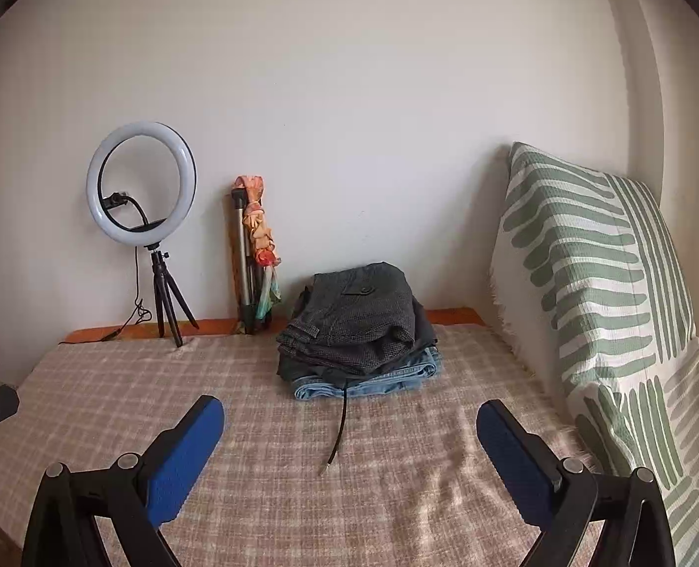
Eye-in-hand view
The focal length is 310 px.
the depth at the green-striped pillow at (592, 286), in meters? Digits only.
0.422
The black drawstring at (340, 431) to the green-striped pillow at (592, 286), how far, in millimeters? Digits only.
492
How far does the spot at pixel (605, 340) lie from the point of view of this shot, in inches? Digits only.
15.4
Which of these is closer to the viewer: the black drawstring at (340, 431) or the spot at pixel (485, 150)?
black drawstring at (340, 431)
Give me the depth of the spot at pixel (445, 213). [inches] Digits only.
25.3
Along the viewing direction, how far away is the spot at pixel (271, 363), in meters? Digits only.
0.536
